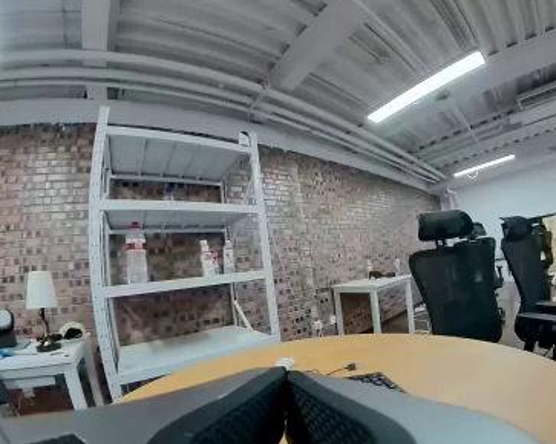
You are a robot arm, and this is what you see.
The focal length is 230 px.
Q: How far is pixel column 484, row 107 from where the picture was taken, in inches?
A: Around 97.4 inches
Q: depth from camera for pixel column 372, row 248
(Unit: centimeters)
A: Around 291.2 centimeters
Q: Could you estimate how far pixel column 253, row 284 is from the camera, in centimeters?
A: Around 192.9 centimeters
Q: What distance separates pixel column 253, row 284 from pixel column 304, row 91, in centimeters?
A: Around 203.4 centimeters
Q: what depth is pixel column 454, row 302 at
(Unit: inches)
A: Around 36.1 inches
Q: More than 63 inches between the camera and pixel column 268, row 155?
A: Yes
